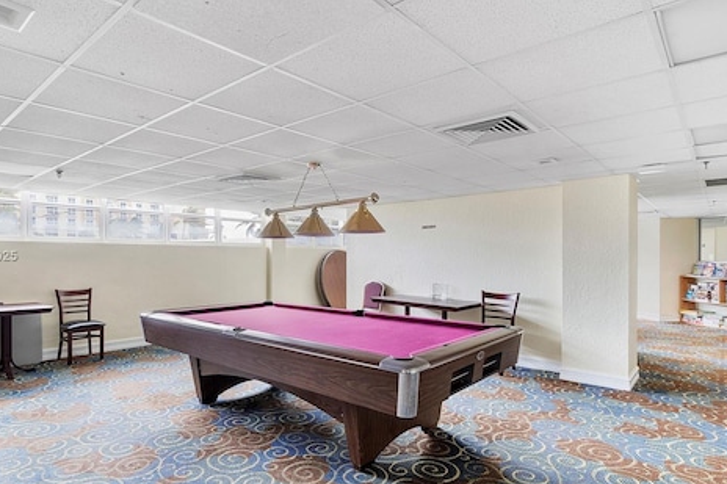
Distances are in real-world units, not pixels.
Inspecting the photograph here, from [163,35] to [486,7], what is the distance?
1375mm

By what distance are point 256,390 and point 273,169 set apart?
2.38m

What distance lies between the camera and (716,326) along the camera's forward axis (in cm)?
971

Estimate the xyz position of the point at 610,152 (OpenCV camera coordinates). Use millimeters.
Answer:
(2157, -785, 4249)

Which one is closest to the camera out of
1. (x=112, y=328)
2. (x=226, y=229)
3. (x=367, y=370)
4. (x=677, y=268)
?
(x=367, y=370)

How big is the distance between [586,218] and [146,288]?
6276 mm

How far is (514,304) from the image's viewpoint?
5.97m

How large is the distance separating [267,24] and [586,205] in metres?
4.67

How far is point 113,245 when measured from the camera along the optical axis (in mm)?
6470

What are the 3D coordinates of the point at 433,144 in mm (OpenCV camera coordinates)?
(567, -819, 3904)

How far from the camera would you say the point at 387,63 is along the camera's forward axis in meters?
2.31

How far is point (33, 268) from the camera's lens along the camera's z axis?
5.66 meters

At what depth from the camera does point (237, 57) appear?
7.17ft

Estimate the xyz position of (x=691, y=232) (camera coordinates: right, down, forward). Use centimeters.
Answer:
(721, -19, 1078)

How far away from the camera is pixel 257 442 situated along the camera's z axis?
332cm

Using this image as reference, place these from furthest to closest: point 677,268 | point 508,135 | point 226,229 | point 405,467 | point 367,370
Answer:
point 677,268, point 226,229, point 508,135, point 405,467, point 367,370

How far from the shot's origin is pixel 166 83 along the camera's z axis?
2477mm

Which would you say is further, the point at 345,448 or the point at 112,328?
the point at 112,328

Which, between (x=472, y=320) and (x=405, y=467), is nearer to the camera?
(x=405, y=467)

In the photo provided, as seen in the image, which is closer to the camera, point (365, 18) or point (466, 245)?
point (365, 18)

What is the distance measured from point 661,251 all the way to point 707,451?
8.11m

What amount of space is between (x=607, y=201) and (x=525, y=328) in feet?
6.30

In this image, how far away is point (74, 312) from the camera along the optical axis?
5895 millimetres
